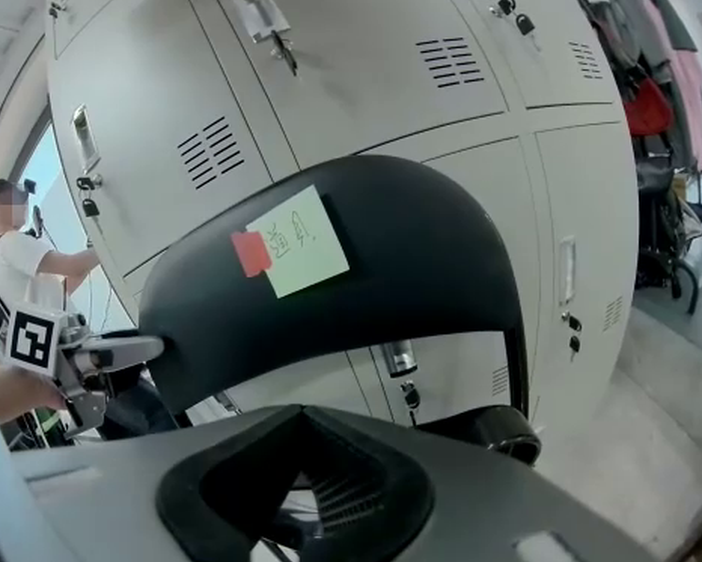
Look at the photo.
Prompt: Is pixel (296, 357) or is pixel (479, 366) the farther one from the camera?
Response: pixel (479, 366)

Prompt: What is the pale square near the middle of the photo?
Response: It is a pale green paper note with handwriting on it.

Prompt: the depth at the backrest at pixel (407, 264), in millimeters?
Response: 193

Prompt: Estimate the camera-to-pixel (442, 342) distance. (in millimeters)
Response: 301

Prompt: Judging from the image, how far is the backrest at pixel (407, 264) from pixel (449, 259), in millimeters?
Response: 37

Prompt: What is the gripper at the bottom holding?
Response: Nothing that can be seen

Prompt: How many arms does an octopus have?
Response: An octopus has eight arms.

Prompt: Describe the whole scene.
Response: A black chair back with a note stuck to it stands in front of a wall of light grey lockers, some with keys hanging from their locks. A person in a white top is partly visible on the left, next to a device with a black-and-white square marker. Clothes and a wheeled item are on the right.

